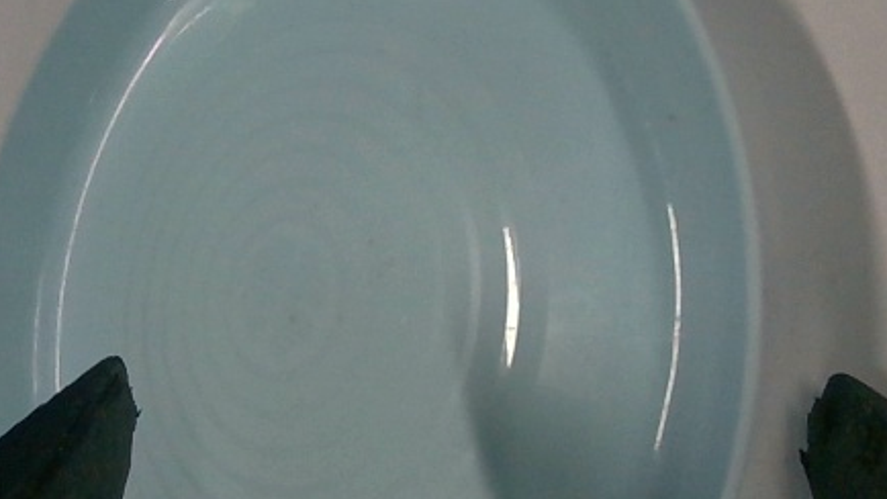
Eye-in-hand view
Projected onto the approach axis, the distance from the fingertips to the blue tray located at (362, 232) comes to 2.1 in.
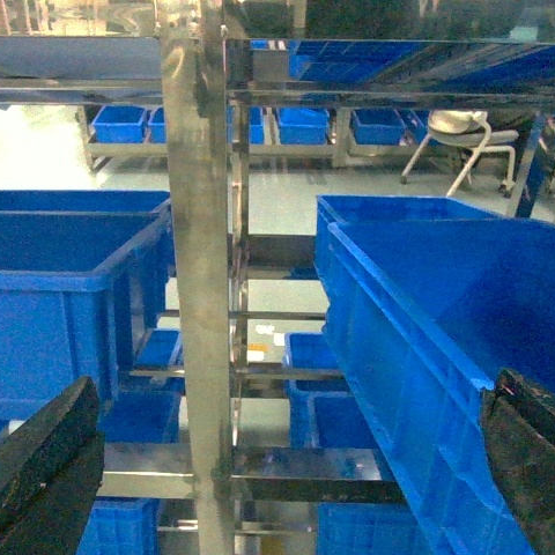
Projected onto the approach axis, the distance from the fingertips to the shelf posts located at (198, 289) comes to 8.5 in.
